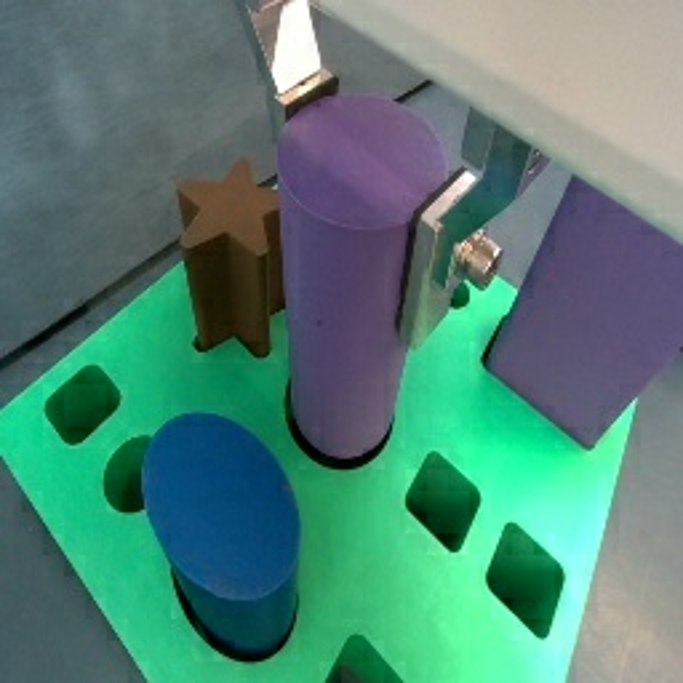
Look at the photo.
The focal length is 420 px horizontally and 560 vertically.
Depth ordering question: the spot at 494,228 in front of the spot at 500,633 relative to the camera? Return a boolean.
false
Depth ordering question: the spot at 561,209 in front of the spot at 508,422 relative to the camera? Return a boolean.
true
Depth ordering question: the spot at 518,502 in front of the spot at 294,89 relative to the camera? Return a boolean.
false
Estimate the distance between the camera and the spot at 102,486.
about 17 cm
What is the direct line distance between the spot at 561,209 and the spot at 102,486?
about 20 cm
